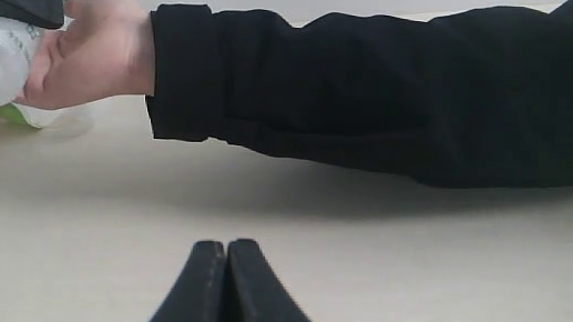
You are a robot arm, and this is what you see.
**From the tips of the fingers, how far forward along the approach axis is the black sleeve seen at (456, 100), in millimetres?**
206mm

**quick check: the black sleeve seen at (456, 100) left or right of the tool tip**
Right

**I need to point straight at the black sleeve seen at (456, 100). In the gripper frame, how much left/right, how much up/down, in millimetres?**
Right: 140mm, then down: 24mm

